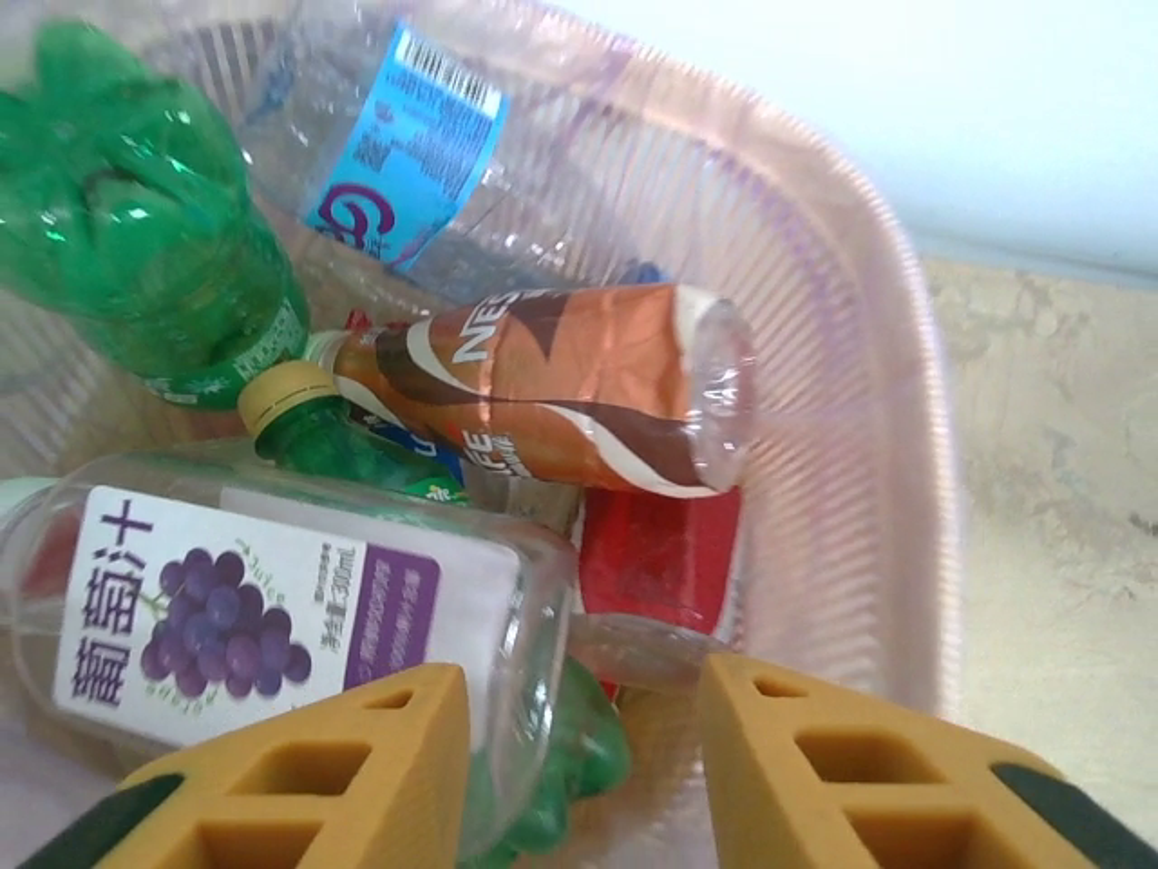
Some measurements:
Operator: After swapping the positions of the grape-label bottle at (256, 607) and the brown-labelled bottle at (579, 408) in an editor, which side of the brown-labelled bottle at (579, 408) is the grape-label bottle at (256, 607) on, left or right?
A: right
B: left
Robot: A
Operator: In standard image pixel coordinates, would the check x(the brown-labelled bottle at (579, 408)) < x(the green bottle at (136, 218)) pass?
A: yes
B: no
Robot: B
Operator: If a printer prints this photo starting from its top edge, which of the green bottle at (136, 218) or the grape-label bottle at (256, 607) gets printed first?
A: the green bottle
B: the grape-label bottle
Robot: A
